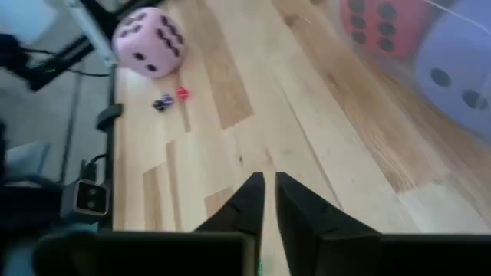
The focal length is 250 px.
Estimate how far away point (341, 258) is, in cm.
4.9
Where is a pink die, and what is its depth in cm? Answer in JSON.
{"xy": [147, 37], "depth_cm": 36.0}
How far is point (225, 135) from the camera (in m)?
0.310
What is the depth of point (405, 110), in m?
0.231
